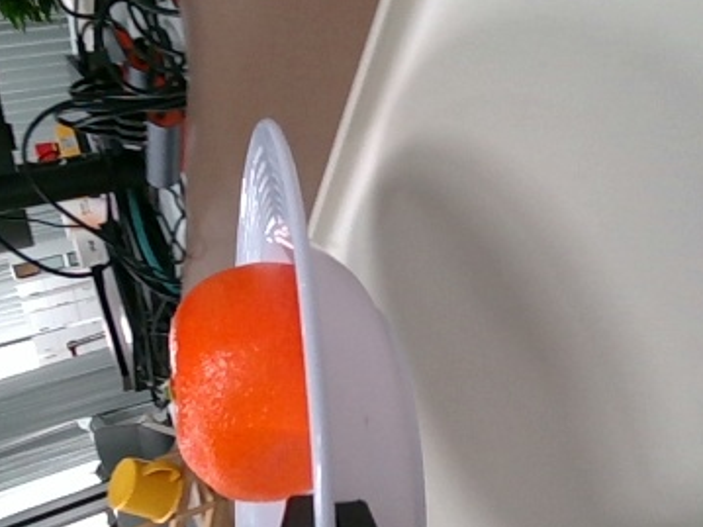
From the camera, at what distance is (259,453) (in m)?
0.19

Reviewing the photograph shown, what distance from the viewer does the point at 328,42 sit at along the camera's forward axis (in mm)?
325

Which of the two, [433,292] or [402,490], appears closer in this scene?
[402,490]

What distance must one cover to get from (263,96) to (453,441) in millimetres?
226

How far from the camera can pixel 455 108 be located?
0.23 metres

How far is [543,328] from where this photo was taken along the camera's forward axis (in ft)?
0.72

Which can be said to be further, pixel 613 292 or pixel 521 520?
pixel 521 520

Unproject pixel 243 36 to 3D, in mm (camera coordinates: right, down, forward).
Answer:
(-60, -127, 426)

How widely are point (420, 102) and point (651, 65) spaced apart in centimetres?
10.5

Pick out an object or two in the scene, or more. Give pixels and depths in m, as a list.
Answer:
- orange (239, 381): 0.187 m
- tray (600, 238): 0.188 m
- plate (345, 433): 0.163 m

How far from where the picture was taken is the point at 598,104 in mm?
177

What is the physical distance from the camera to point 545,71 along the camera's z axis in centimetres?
19.2

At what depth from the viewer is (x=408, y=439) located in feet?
0.58

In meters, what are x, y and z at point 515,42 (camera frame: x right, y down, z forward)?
(0.044, -0.059, 0.200)

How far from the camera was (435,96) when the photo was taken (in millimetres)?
245

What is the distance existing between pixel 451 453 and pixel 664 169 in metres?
0.17

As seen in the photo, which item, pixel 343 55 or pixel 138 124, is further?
pixel 138 124

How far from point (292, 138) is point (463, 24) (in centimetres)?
18.6
